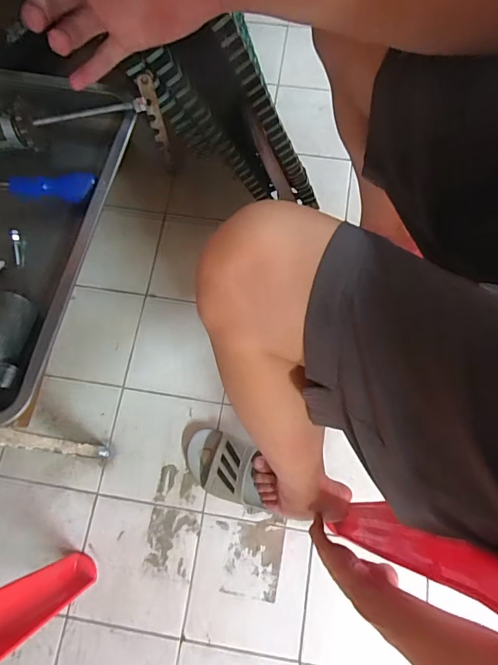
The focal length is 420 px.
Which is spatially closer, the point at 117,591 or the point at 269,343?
the point at 269,343

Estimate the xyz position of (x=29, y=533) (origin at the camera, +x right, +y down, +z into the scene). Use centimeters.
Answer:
(-38.2, 34.9, 73.0)

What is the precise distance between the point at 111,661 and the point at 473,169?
2.799 ft

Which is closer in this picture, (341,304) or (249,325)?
(341,304)

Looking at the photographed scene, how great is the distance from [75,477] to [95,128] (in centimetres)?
58.1

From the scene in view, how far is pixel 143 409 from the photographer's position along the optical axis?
2.646ft

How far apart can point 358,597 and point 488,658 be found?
147 mm

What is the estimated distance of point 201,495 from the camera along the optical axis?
0.762m

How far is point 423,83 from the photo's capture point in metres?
0.357

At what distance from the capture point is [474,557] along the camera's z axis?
34.7 cm

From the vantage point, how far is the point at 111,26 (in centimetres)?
31.9

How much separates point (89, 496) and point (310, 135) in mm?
902

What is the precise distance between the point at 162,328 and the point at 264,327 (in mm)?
563

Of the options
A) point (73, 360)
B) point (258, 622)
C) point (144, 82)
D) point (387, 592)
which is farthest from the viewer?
point (73, 360)

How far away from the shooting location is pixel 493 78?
0.338 metres

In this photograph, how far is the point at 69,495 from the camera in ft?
2.465

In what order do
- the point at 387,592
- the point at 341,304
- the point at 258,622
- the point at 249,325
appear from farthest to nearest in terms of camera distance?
1. the point at 258,622
2. the point at 387,592
3. the point at 249,325
4. the point at 341,304

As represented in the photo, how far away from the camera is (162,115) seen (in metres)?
0.578

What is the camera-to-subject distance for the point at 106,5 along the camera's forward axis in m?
0.306

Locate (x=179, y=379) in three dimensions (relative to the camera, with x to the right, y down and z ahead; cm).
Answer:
(-13.7, 9.4, 82.8)

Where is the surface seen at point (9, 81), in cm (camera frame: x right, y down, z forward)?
(-27.9, -29.3, 49.7)

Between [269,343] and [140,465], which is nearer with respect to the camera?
[269,343]

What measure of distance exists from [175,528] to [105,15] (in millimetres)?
722
